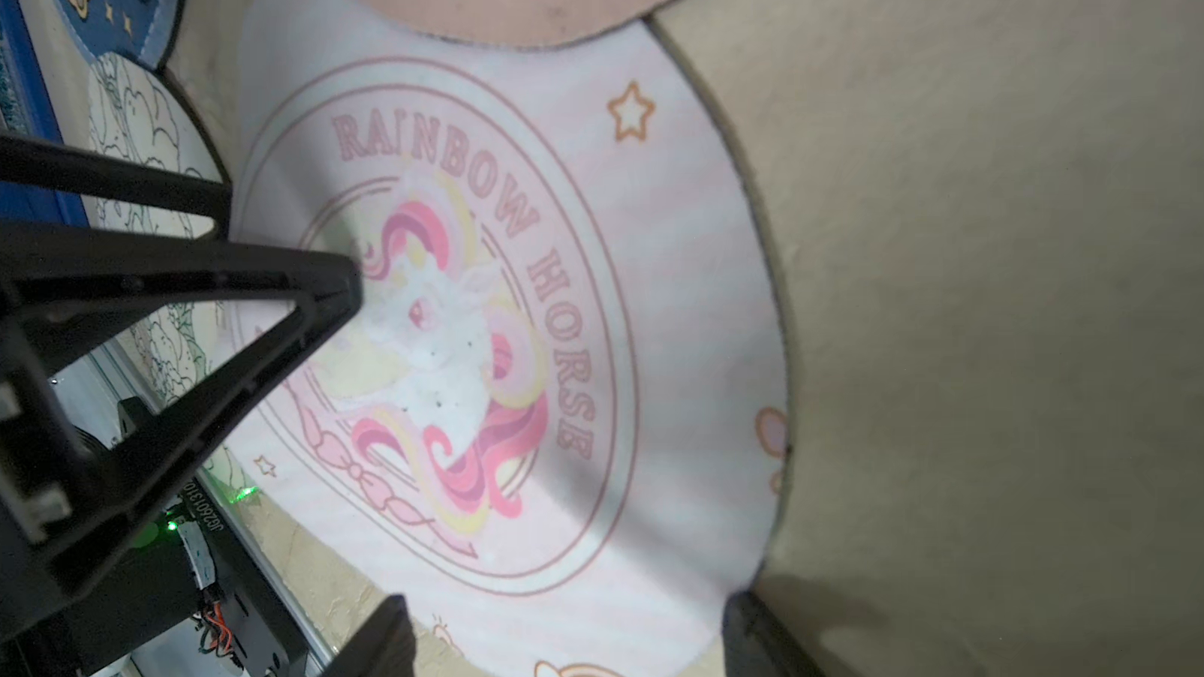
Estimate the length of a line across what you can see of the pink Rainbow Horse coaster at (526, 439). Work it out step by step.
True size ≈ 15.5 cm
Edge pixels: (497, 675), (519, 52)
Size in the image = √((519 − 497)² + (675 − 52)²) = 623 px
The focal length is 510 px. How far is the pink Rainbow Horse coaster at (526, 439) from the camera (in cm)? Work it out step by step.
Depth = focal length × true size / size in the image = 510 × 15.5 / 623 = 12.7 cm
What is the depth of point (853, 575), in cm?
8.4
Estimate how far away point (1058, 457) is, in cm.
6.4
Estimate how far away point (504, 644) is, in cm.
14.7
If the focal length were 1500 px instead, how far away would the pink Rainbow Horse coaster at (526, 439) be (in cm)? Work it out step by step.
Depth = focal length × true size / size in the image = 1500 × 15.5 / 623 = 37.3 cm
